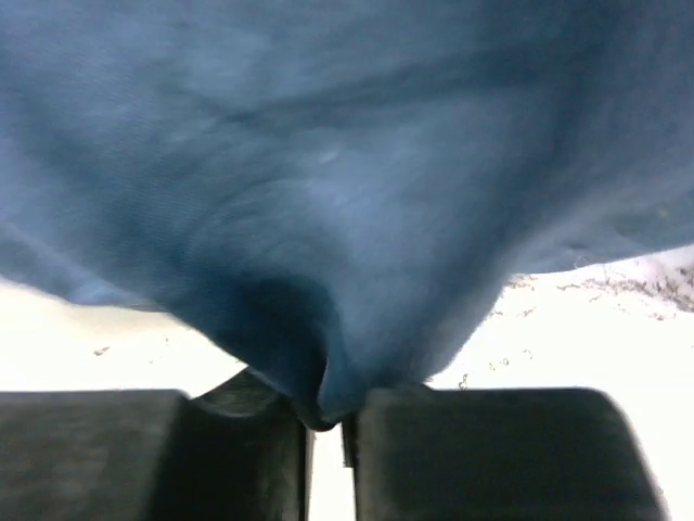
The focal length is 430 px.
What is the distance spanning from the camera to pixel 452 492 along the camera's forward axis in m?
0.030

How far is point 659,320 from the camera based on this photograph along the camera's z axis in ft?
0.693

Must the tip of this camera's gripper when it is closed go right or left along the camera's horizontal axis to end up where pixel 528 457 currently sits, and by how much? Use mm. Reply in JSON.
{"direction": "right", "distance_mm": 20}

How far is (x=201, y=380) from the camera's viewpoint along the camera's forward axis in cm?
25.9

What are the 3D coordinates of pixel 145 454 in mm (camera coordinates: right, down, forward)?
(-15, 14, 31)

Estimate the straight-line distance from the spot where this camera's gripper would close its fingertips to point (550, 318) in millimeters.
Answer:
134

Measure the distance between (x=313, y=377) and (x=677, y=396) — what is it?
208 millimetres

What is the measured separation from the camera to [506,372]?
0.733 ft

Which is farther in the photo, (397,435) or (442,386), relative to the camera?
(442,386)

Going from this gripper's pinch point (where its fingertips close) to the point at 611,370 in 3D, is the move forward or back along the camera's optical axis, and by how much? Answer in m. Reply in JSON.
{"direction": "forward", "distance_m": 0.064}

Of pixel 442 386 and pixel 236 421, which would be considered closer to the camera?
pixel 236 421

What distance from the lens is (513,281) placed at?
227 millimetres

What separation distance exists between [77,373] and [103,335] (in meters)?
0.031

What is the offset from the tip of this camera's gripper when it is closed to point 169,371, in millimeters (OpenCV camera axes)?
(-105, 50, 115)

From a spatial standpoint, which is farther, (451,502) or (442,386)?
(442,386)

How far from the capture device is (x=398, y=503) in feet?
0.095

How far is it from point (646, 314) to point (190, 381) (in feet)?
0.840

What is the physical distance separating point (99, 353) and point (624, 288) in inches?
12.35

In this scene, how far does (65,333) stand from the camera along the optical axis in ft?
0.931

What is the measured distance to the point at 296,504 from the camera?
0.245 feet

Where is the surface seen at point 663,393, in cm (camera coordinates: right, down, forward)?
(15.4, 6.4, 20.7)

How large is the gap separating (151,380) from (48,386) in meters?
0.079

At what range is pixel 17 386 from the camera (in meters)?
0.287

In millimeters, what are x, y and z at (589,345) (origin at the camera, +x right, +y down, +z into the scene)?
(123, 42, 216)

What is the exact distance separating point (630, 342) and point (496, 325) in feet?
0.215
